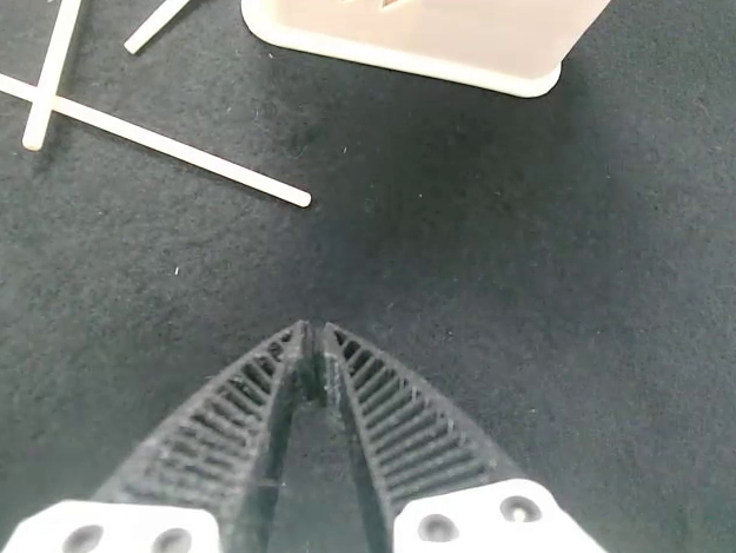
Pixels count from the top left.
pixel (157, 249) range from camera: 18.8 cm
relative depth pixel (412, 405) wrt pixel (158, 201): -8.9 cm
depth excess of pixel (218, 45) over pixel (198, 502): 13.7 cm
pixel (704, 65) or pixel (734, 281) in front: Pixel (734, 281)
